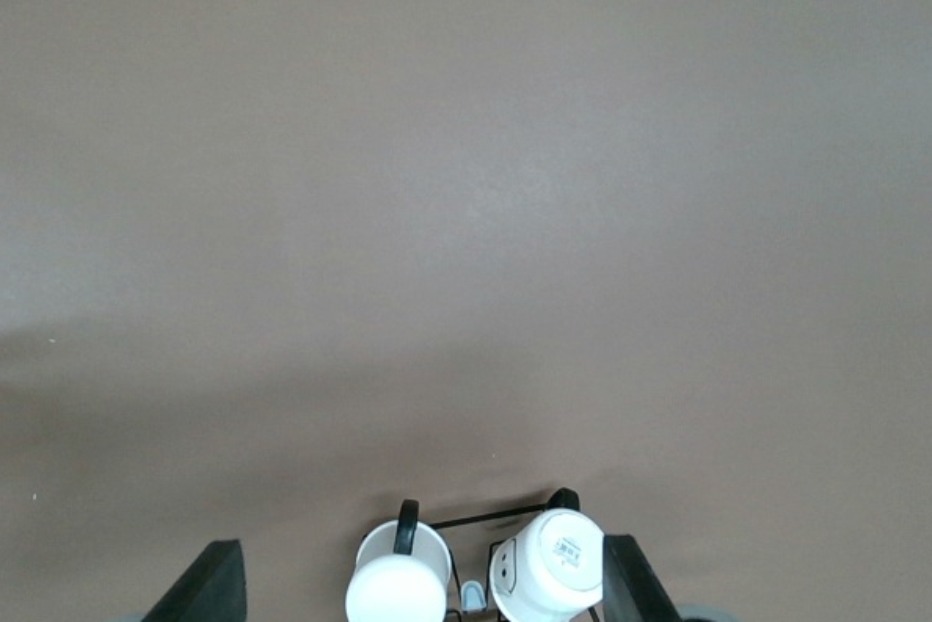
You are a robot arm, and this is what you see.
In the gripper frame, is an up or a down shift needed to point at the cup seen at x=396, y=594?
Go down.

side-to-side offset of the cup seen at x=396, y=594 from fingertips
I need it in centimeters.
Something like 4.6 cm left.

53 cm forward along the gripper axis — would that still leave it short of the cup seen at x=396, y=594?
no

